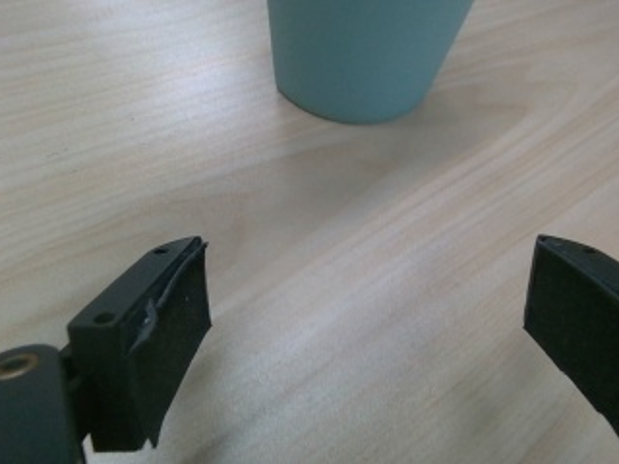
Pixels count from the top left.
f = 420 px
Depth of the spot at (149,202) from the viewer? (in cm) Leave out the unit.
14.1
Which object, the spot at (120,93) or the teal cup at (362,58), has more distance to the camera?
spot at (120,93)
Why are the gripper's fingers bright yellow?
They are not yellow; they are black.
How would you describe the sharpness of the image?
Somewhat soft and slightly blurry
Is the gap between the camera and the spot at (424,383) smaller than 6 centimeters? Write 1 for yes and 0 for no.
0
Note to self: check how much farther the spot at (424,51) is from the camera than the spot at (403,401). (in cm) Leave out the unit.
3.4
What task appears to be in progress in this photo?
Possibly approaching an object to grasp it
